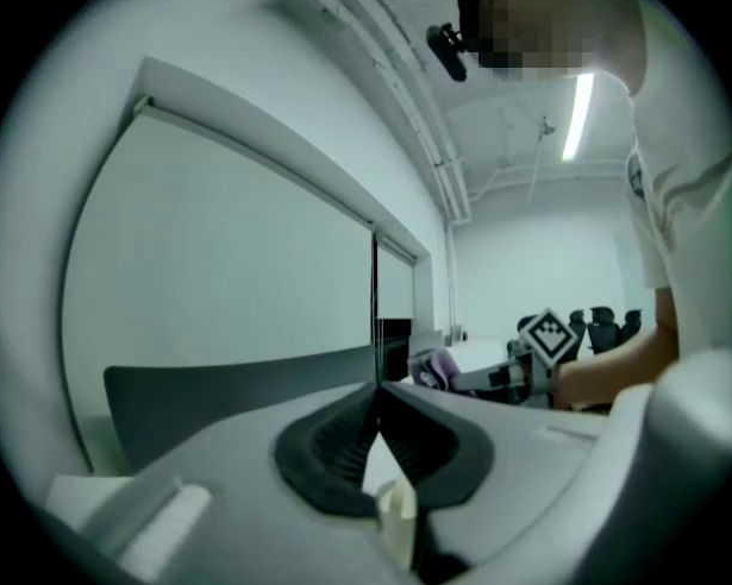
**what is distance between point (x=235, y=205) and point (x=294, y=368)
(A) 310 mm (B) 566 mm (C) 1032 mm**
B

**Distance of point (x=476, y=240) from the lens?
(A) 1288 mm (B) 2663 mm**
B

**How far is point (x=476, y=240) from point (x=264, y=249)?
(A) 5112 mm (B) 3122 mm**
B

**Point (x=294, y=368) — depth?
(A) 1946 mm (B) 446 mm (C) 932 mm**
B

**Which sits closer to the camera, point (x=475, y=300) or point (x=521, y=384), in this frame?
(A) point (x=521, y=384) (B) point (x=475, y=300)**
A

**Please tell me the depth of point (x=264, y=249) as seen from the camera.
(A) 365 mm (B) 593 mm (C) 224 mm**
B

